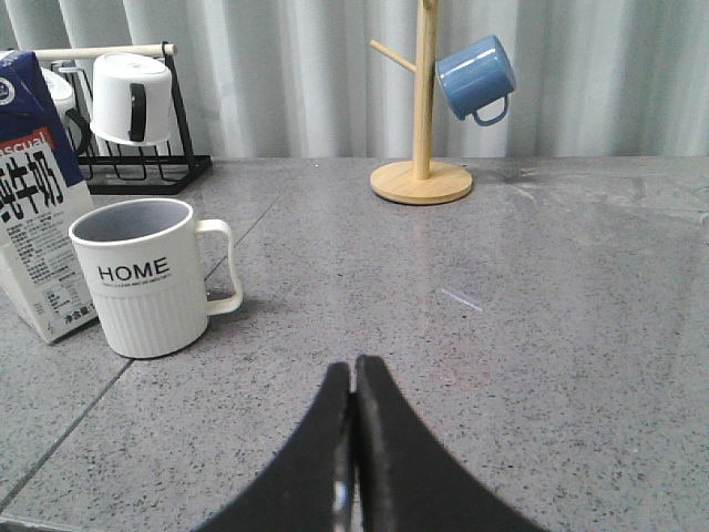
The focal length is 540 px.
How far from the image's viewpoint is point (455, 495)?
66 millimetres

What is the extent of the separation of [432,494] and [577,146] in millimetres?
800

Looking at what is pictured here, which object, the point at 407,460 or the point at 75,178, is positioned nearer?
the point at 407,460

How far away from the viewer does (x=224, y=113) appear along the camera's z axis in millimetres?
833

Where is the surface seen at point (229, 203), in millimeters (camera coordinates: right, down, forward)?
(-150, -62, 677)

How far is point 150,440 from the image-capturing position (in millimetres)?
327

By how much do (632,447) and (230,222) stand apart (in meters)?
0.46

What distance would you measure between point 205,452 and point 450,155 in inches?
23.80

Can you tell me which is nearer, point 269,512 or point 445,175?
point 269,512

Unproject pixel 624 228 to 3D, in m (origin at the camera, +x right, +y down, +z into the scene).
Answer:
(0.273, -0.024, 0.550)

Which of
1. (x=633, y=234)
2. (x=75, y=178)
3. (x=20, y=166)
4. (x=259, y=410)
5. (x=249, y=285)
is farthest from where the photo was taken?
(x=633, y=234)

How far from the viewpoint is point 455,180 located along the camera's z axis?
2.194 feet

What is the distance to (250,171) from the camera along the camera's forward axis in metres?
0.79

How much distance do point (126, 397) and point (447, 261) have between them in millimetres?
292

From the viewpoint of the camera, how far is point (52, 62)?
0.71 meters

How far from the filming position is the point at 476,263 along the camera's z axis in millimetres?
502

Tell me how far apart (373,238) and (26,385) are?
325 millimetres

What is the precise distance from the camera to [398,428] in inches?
3.32

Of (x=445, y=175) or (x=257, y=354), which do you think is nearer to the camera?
(x=257, y=354)

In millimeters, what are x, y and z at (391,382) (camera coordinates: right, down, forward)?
(7, 23, 99)

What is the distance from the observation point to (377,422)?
87 millimetres

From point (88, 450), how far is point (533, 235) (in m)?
0.42

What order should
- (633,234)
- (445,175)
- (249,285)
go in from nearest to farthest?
1. (249,285)
2. (633,234)
3. (445,175)
